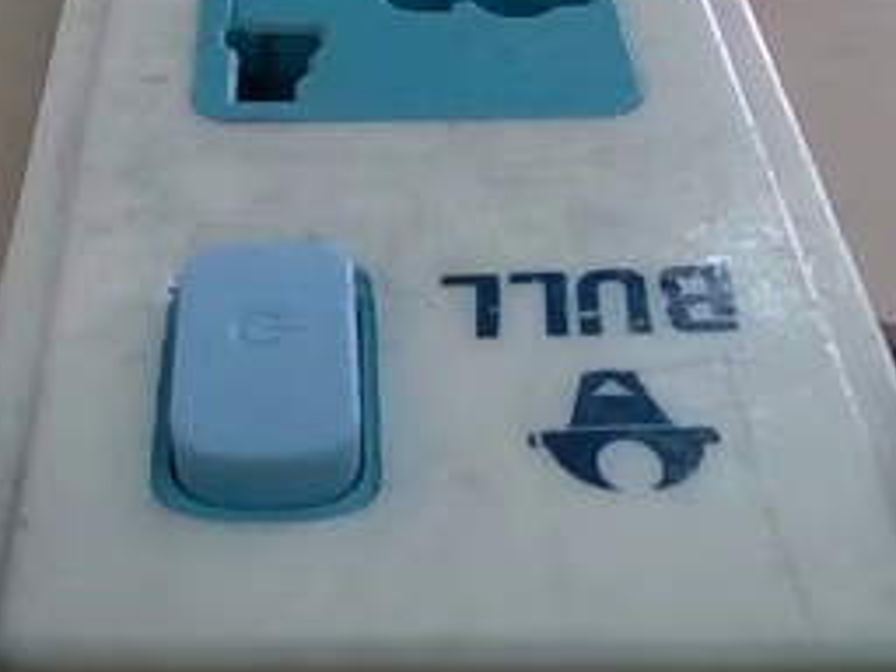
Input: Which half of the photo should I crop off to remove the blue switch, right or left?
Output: left
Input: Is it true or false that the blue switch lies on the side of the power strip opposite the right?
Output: true
